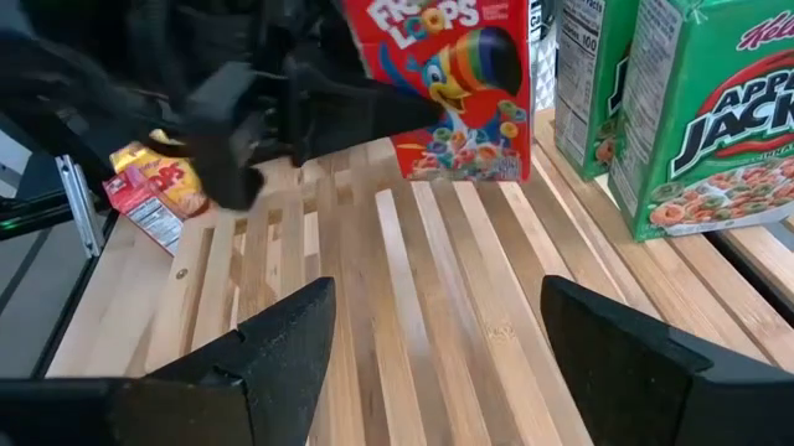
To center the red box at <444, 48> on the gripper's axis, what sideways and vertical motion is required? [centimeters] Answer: 1cm right and 7cm up
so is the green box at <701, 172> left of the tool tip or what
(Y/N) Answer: N
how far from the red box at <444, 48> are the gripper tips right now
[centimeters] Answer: Approx. 12cm
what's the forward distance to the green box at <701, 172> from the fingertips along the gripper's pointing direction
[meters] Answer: Approx. 0.08m
